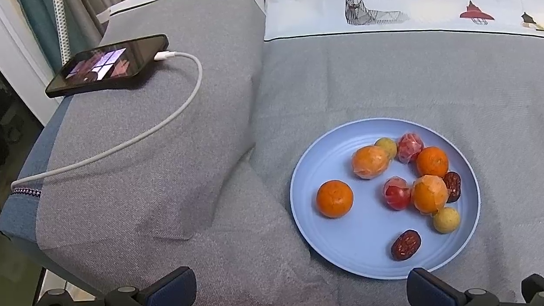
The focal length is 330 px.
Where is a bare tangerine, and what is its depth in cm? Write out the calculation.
Pixel: (334, 198)
Edge pixels: (334, 180), (334, 218)
Span in pixels = 218 - 180 = 38 px
Physical span ≈ 3.8 cm
Distance from the camera = focal length · physical span / span in pixels = 330 · 3.8 / 38 = 33.0 cm
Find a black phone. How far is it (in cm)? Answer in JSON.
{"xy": [108, 66], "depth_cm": 27.9}
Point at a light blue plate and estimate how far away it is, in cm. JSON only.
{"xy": [357, 249], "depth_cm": 31.0}
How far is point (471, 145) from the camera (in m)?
0.364
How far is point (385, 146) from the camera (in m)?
0.353
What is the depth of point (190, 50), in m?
0.326
